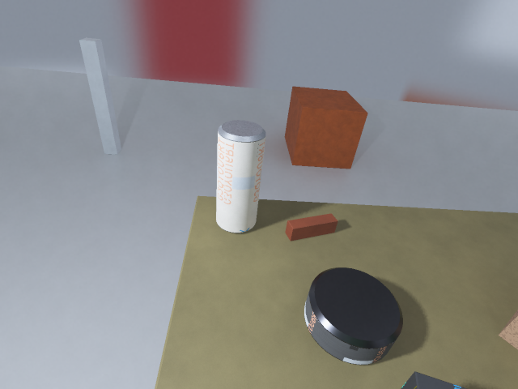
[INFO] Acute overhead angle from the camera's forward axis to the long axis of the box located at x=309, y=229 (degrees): 66
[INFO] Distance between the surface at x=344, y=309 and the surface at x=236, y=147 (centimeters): 18.6
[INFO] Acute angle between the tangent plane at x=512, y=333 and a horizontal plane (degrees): 90
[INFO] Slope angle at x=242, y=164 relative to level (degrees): 90
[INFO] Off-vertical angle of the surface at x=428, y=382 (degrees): 90
